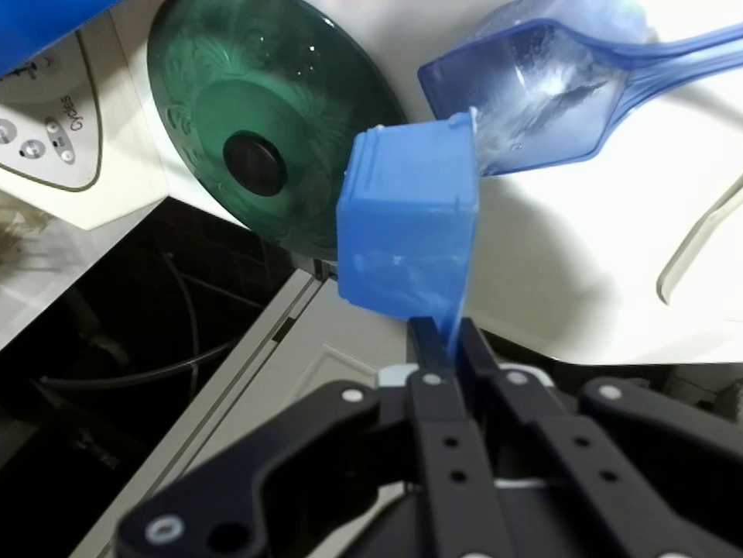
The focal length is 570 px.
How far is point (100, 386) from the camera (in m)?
1.95
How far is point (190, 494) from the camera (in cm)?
9.0
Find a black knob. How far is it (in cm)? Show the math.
Position in the image: (251, 156)
Edges: (230, 137), (281, 188)
Span in pixels = √((281 - 230)² + (188 - 137)²) = 72 px
True span ≈ 5.2 cm
Depth = focal length · true span / span in pixels = 570 · 5.2 / 72 = 41.2 cm
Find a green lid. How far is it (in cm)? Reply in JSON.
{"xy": [272, 90], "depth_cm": 38.1}
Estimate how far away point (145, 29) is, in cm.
42.6
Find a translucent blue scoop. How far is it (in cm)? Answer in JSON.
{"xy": [553, 82], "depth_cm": 23.6}
